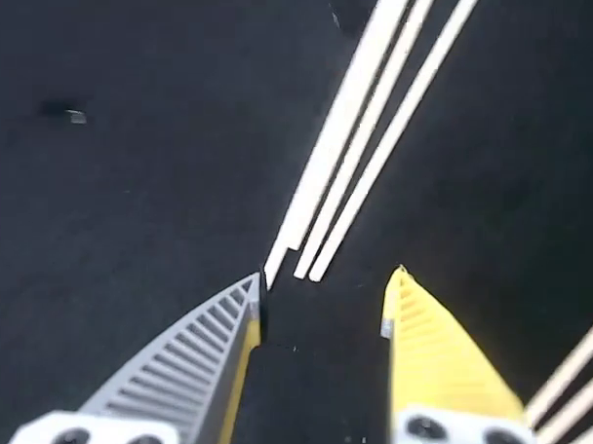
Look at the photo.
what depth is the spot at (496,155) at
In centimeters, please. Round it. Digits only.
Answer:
21
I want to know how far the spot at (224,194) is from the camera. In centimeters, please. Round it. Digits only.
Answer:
22
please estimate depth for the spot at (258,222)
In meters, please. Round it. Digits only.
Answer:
0.22
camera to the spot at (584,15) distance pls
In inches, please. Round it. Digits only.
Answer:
9
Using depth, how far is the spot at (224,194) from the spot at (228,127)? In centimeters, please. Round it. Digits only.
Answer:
3
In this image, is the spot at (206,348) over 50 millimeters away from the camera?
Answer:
Yes.
